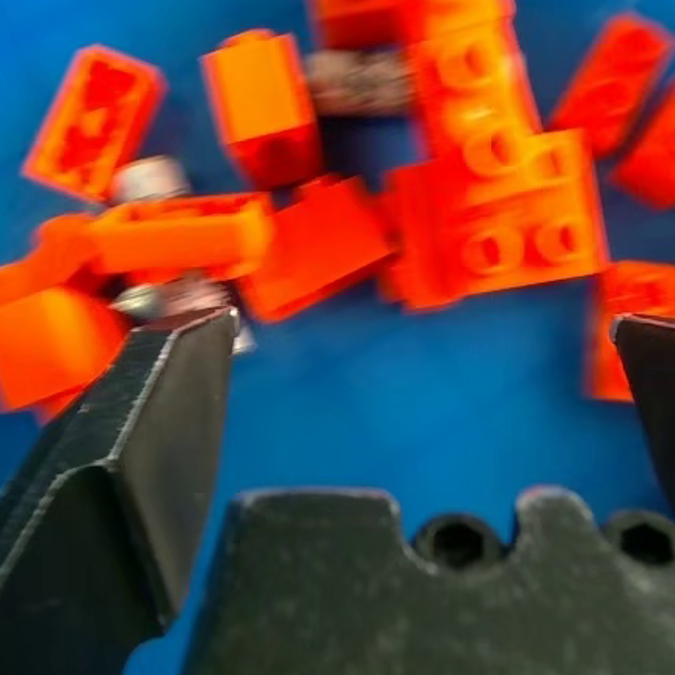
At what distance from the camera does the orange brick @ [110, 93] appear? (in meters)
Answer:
0.135 meters, roughly.
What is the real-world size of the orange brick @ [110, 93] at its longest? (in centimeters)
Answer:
That's around 3.3 centimeters.
